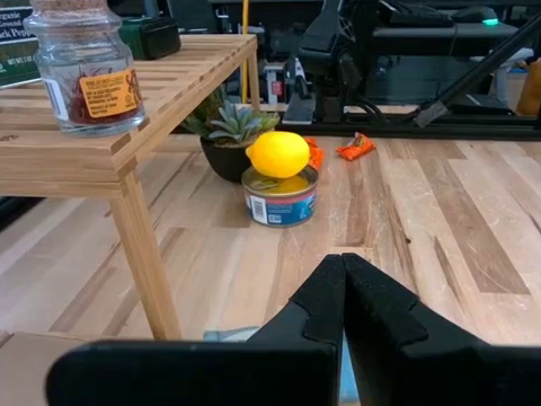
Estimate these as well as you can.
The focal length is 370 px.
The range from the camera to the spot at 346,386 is 232 millimeters.
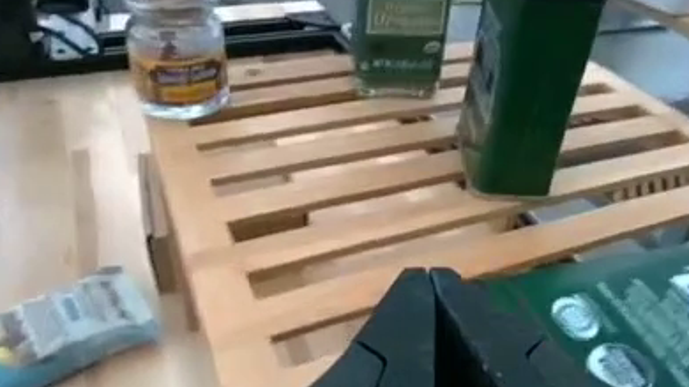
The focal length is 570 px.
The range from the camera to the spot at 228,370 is 155 millimeters.
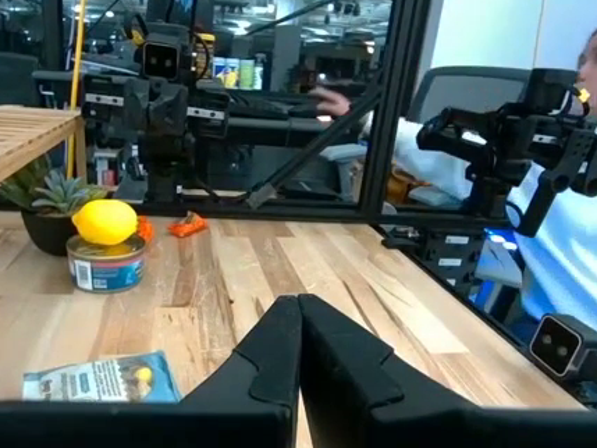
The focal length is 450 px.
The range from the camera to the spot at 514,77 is 1311 millimeters.
